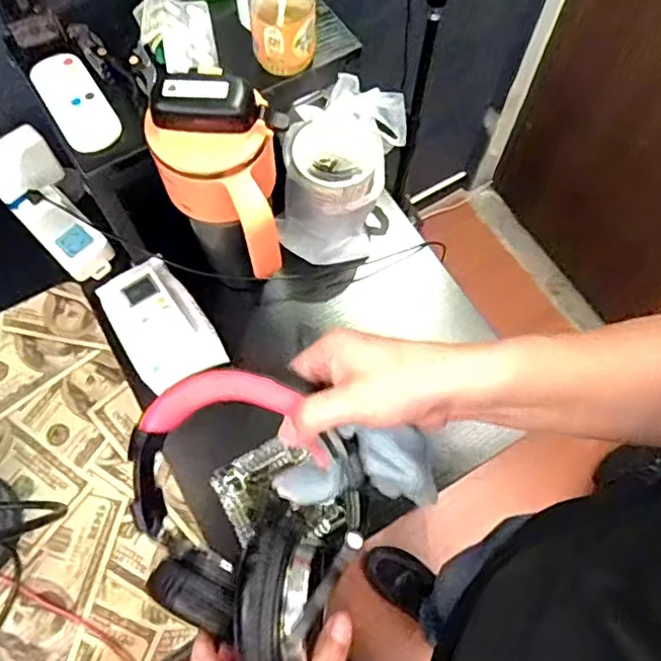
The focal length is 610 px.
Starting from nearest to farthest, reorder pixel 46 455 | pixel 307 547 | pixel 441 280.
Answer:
pixel 307 547 → pixel 46 455 → pixel 441 280

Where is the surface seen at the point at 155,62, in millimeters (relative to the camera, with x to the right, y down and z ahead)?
(-168, -257, 575)

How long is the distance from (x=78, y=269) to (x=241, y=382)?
0.384 metres

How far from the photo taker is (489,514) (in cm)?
137.1

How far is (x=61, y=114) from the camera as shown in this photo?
0.550 meters

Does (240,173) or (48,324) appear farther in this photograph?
(48,324)

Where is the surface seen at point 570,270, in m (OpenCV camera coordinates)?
(0.672, -0.167, 1.681)

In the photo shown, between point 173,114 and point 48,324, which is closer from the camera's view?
point 173,114

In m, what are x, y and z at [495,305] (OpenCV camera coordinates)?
(0.521, -0.080, 1.900)

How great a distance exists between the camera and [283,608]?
389mm

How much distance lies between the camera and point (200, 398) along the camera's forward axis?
1.357 ft

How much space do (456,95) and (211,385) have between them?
48.81 inches

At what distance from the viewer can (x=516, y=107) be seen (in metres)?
1.557

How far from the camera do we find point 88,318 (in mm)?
682

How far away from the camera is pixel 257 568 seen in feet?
1.275

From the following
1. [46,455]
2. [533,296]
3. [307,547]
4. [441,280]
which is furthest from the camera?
[533,296]

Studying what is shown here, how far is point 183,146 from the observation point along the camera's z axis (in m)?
0.485

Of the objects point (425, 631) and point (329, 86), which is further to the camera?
point (425, 631)

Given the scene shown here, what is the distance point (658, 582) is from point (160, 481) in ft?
1.515

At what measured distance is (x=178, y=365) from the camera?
0.610 meters

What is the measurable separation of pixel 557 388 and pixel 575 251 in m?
1.367

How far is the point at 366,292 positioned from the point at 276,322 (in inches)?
4.41

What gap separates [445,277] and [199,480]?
35.8cm
